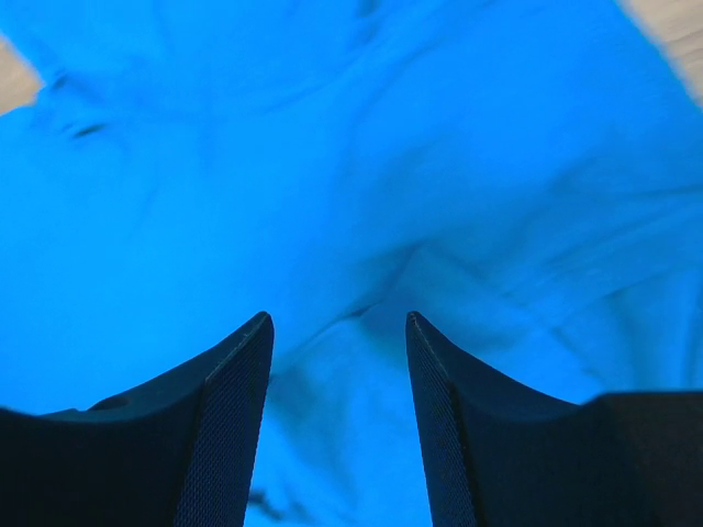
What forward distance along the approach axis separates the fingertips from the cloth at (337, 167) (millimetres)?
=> 70 millimetres.
